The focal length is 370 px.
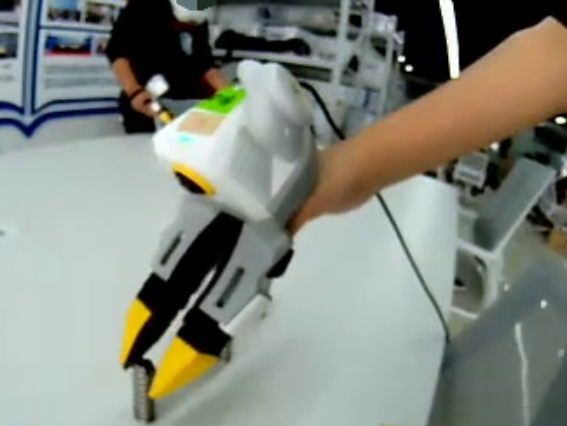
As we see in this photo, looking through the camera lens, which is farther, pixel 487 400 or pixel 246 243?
pixel 487 400

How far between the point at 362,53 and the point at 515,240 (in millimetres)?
2675

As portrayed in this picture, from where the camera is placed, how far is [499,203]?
1.275 meters

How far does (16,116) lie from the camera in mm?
1787

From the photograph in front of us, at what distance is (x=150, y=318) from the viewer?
21.7cm

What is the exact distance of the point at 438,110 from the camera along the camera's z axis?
24.7 cm

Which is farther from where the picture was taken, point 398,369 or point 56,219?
point 56,219

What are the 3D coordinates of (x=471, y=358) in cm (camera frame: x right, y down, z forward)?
(21.5, 14.8, 34.9)

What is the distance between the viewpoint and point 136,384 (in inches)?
8.19

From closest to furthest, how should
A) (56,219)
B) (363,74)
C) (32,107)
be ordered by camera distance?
1. (56,219)
2. (32,107)
3. (363,74)

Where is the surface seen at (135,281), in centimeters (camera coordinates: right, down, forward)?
(-17.0, 7.8, 39.7)

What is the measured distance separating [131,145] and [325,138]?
5.481 ft

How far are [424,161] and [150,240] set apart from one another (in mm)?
395

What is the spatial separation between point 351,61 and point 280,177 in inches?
111.64

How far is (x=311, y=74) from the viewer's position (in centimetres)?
267.8

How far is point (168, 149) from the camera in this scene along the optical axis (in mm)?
179

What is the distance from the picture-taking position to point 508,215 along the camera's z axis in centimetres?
110.0

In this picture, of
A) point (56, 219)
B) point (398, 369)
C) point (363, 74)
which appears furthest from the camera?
point (363, 74)

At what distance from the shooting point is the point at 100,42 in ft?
7.145

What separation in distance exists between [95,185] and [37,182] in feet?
0.452

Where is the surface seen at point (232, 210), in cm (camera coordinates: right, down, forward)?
(-2.8, -0.2, 20.5)

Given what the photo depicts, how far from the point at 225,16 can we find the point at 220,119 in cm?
351.9

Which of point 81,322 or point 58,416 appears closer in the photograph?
point 58,416
